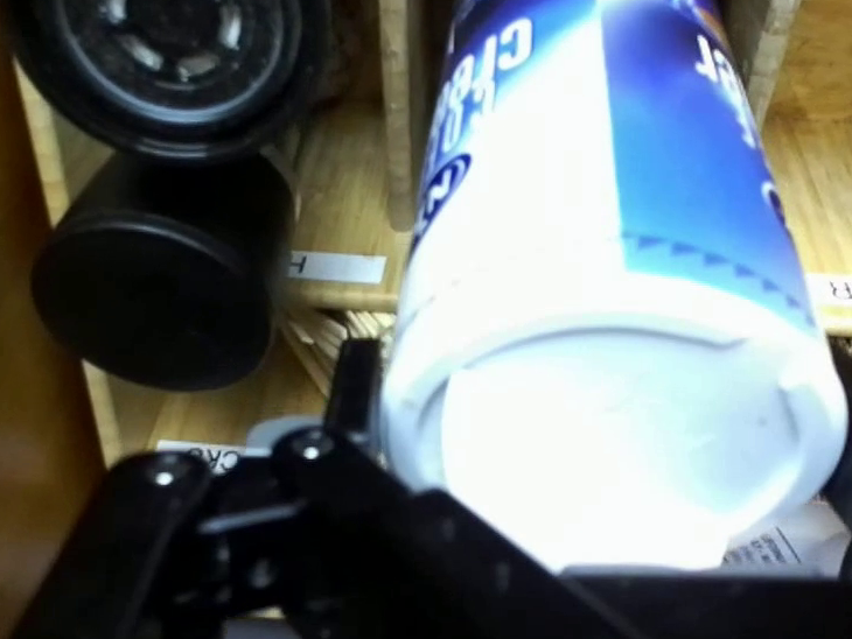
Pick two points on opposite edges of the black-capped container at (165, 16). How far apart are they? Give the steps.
Physical size ≈ 6.0 cm
Edge pixels: (5, 16), (329, 16)
Apparent size = 329 − 5 = 324 px
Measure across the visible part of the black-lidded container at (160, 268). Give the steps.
Physical size ≈ 5.4 cm
Edge pixels: (48, 242), (281, 284)
Apparent size = √((281 − 48)² + (284 − 242)²) = 237 px
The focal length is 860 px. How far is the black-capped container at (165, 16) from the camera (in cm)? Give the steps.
Distance = focal length × physical size ÷ apparent size = 860 × 6.0 ÷ 324 = 15.9 cm
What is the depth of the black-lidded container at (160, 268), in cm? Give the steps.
Distance = focal length × physical size ÷ apparent size = 860 × 5.4 ÷ 237 = 19.6 cm
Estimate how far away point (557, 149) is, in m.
0.150
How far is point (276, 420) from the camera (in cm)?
31.5
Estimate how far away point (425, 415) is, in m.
0.139
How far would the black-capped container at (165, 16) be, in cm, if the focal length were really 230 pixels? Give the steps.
Distance = focal length × physical size ÷ apparent size = 230 × 6.0 ÷ 324 = 4.3 cm
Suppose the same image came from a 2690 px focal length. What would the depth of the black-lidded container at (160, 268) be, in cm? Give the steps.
Distance = focal length × physical size ÷ apparent size = 2690 × 5.4 ÷ 237 = 61.3 cm
